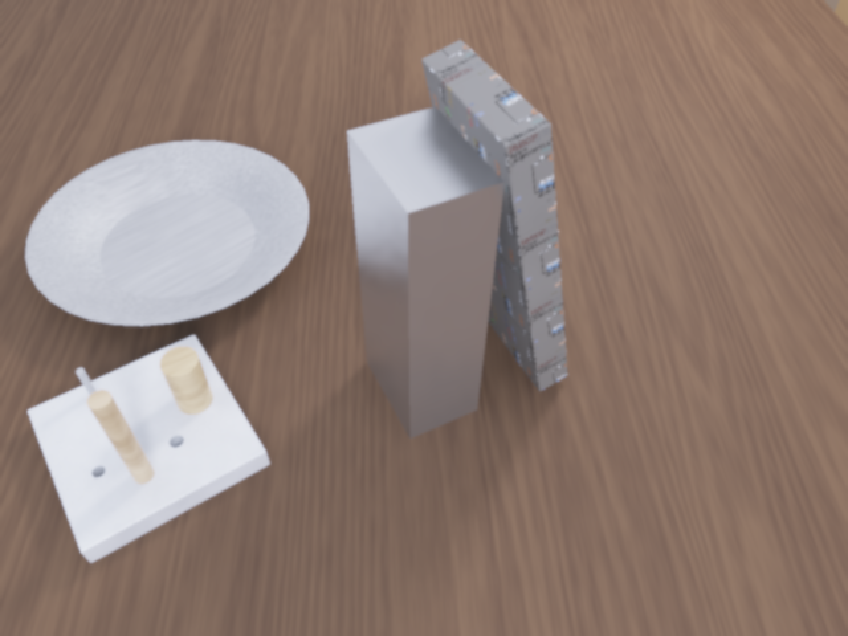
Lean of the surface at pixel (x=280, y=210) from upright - 60 deg
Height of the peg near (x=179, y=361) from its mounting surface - 0.036 metres
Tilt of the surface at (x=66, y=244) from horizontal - 30 deg
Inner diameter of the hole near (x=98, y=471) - 0.007 metres
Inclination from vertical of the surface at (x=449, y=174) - 90 deg
